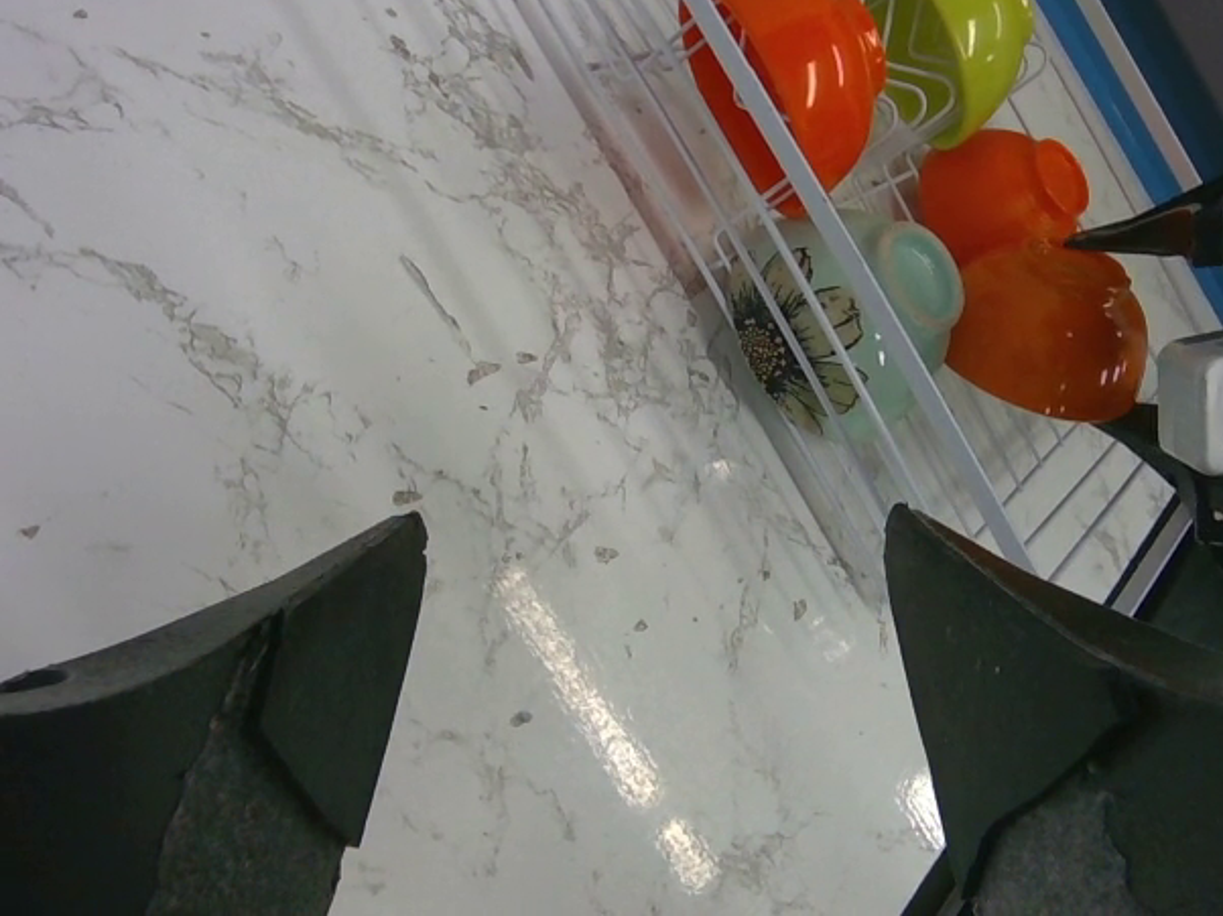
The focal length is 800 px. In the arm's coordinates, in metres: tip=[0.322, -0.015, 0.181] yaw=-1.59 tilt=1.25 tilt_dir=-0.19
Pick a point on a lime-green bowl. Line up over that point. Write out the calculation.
Lime-green bowl: pixel (955, 11)
Going straight down, the gripper lands at: (445, 617)
Gap right in the picture ≈ 0.201 m
Gap up in the picture ≈ 0.288 m
Picture right, in the arm's axes = (cos(yaw), sin(yaw)) = (cos(-1.59), sin(-1.59)) = (-0.019, -1.000)
Picture up, in the arm's axes = (-sin(yaw), cos(yaw)) = (1.000, -0.019)
Move = gap right × picture right + gap up × picture up = 0.201 × (-0.019, -1.000) + 0.288 × (1.000, -0.019) = (0.284, -0.206) m
New position = tip + move = (0.322, -0.015) + (0.284, -0.206) = (0.606, -0.221) m
Distance to move = √(0.284² + (-0.206)²) = 0.351 m
Lined up to begin with (within 0.02 m)? 0.351 ≥ 0.02, so no
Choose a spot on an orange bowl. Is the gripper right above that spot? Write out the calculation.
Orange bowl: pixel (809, 37)
Going straight down, the gripper lands at: (445, 617)
Gap right in the picture ≈ 0.101 m
Gap up in the picture ≈ 0.219 m
Picture right, in the arm's axes = (cos(yaw), sin(yaw)) = (cos(-1.59), sin(-1.59)) = (-0.019, -1.000)
Picture up, in the arm's axes = (-sin(yaw), cos(yaw)) = (1.000, -0.019)
Move = gap right × picture right + gap up × picture up = 0.101 × (-0.019, -1.000) + 0.219 × (1.000, -0.019) = (0.217, -0.105) m
New position = tip + move = (0.322, -0.015) + (0.217, -0.105) = (0.539, -0.120) m
Distance to move = √(0.217² + (-0.105)²) = 0.241 m
Lined up (within 0.02 m)? 0.241 ≥ 0.02, so no
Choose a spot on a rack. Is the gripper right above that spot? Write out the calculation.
Rack: pixel (1045, 490)
Going straight down, the gripper lands at: (445, 617)
Gap right in the picture ≈ 0.370 m
Gap up in the picture ≈ 0.094 m
Picture right, in the arm's axes = (cos(yaw), sin(yaw)) = (cos(-1.59), sin(-1.59)) = (-0.019, -1.000)
Picture up, in the arm's axes = (-sin(yaw), cos(yaw)) = (1.000, -0.019)
Move = gap right × picture right + gap up × picture up = 0.370 × (-0.019, -1.000) + 0.094 × (1.000, -0.019) = (0.087, -0.372) m
New position = tip + move = (0.322, -0.015) + (0.087, -0.372) = (0.409, -0.387) m
Distance to move = √(0.087² + (-0.372)²) = 0.382 m
Lined up (within 0.02 m)? 0.382 ≥ 0.02, so no
